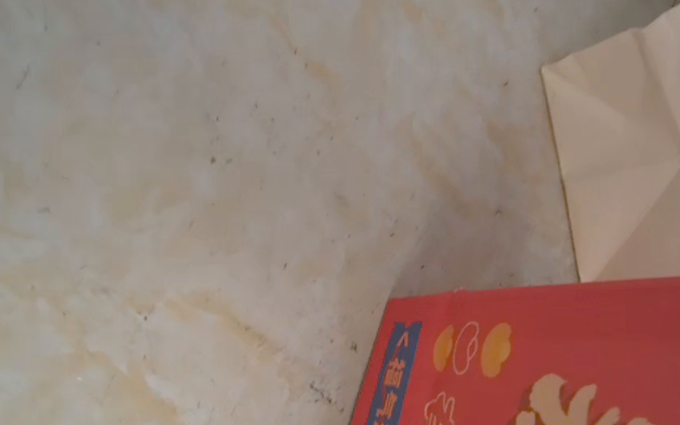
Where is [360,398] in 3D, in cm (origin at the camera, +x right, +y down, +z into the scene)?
(1.1, 9.4, 27.8)

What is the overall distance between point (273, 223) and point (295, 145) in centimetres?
3.9

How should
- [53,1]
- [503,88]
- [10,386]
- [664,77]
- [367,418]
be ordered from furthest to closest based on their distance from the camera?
[503,88] > [664,77] > [367,418] > [53,1] > [10,386]

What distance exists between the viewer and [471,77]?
13.31 inches

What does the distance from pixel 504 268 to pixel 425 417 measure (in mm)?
132

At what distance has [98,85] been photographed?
0.239 m

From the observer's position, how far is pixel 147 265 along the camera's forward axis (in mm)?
240

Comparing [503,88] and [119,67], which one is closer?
[119,67]

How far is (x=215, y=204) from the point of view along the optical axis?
0.257 meters

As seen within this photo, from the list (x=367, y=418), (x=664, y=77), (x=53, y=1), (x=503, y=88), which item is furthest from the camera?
(x=503, y=88)

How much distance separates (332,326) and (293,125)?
3.90 inches

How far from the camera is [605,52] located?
328 millimetres

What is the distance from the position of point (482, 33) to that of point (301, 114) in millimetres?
135

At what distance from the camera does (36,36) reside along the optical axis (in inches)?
9.07

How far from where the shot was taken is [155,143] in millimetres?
248

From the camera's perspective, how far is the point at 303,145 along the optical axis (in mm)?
281

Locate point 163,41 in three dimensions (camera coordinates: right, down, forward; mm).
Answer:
(-80, -71, 254)

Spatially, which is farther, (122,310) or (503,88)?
(503,88)

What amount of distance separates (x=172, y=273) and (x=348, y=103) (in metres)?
0.125

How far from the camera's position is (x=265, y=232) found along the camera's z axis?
0.268m

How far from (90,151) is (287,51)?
0.107 metres

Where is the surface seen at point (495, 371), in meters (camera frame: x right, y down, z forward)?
(0.064, 0.062, 0.216)

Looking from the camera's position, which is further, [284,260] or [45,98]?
[284,260]
